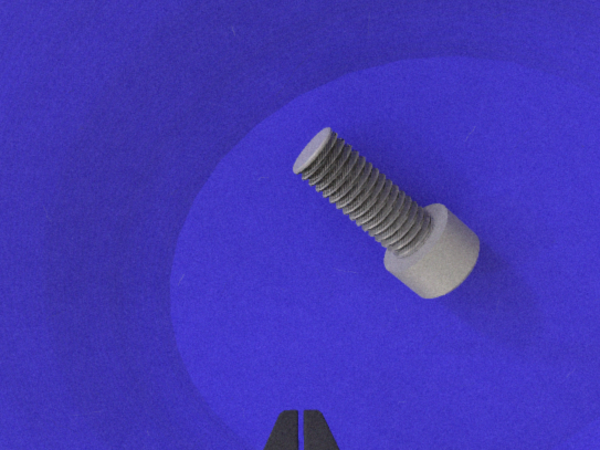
The plate located at column 261, row 292 and the bolt located at column 391, row 217 are 4.2cm apart.
The z-distance from the camera to the bolt located at column 391, row 217 is 10.5cm.
Seen from the camera, the plate located at column 261, row 292 lies at a depth of 13.0cm.
A string stretched from pixel column 348, row 253 to pixel column 420, row 55 would measure 4.7cm.
From the lens, pixel column 517, row 212 is about 12.0cm away.
The Euclidean distance from pixel column 517, row 212 to pixel column 10, row 90 measures 10.8cm.
In camera coordinates, pixel column 479, row 320 has a depth of 13.3cm.
The distance between the lens and pixel column 10, row 90 is 9.4cm.
